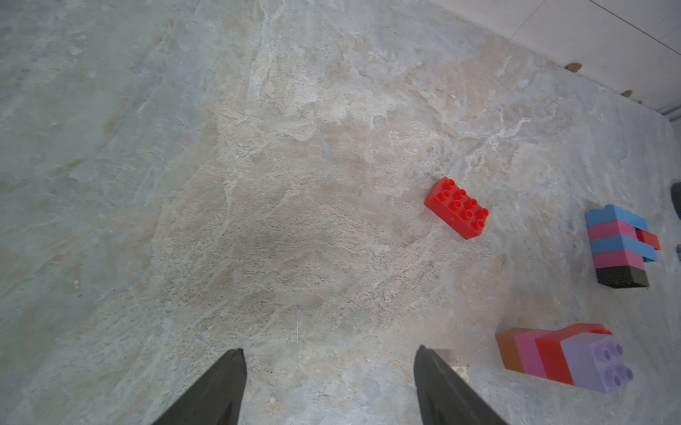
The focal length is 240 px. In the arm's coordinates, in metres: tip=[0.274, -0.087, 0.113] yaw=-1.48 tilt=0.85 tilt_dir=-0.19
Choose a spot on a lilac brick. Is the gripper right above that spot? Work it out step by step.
Lilac brick: at (592, 351)
Spot straight below the gripper: (293, 335)
Error right in the picture ≈ 0.207 m
Error up in the picture ≈ -0.010 m
Picture right, in the arm's axes = (cos(yaw), sin(yaw)) = (cos(-1.48), sin(-1.48)) = (0.091, -0.996)
Picture up, in the arm's axes = (-sin(yaw), cos(yaw)) = (0.996, 0.091)
Move = error right * picture right + error up * picture up = 0.207 * (0.091, -0.996) + (-0.010) * (0.996, 0.091) = (0.009, -0.207) m
Target = tip + move = (0.274, -0.087) + (0.009, -0.207) = (0.283, -0.294) m
Length of the move = sqrt(0.009^2 + (-0.207)^2) = 0.207 m
Lined up (within 0.02 m)? 0.207 >= 0.02, so no
